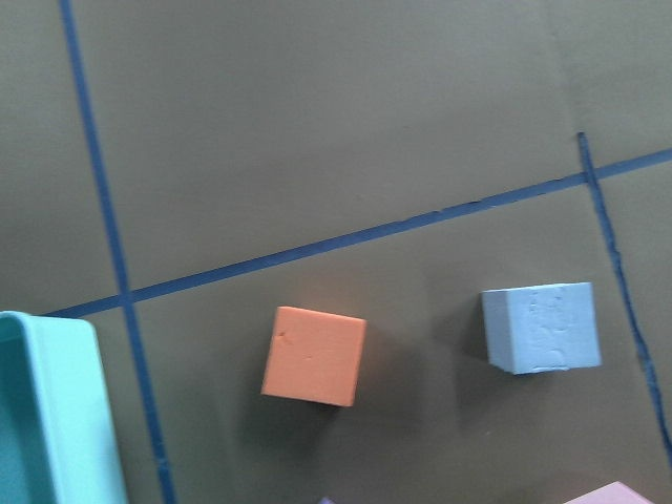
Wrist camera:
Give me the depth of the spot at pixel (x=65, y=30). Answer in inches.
15.5 inches

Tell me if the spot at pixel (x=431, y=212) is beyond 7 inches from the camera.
yes

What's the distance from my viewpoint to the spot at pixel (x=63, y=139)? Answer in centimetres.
38.6 centimetres

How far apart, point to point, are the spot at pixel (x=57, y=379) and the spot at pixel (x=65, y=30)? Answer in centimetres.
27.5 centimetres

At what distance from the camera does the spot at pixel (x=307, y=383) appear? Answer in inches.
12.8 inches

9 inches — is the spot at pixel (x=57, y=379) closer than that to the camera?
no

